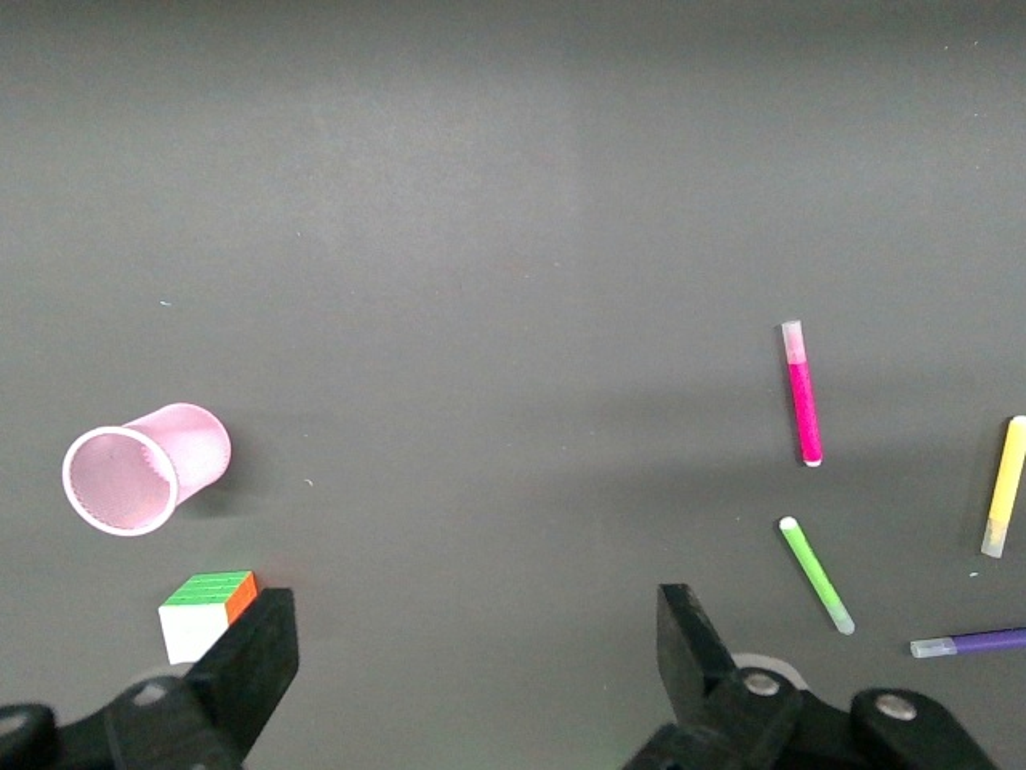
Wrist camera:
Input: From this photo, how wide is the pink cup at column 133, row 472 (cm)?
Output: It measures about 8.4cm.
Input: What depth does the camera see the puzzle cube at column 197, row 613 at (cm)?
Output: I'd estimate 54.5cm.
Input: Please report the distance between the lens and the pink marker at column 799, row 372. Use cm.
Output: The depth is 53.2cm.
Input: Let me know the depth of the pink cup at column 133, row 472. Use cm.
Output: Around 53.1cm.
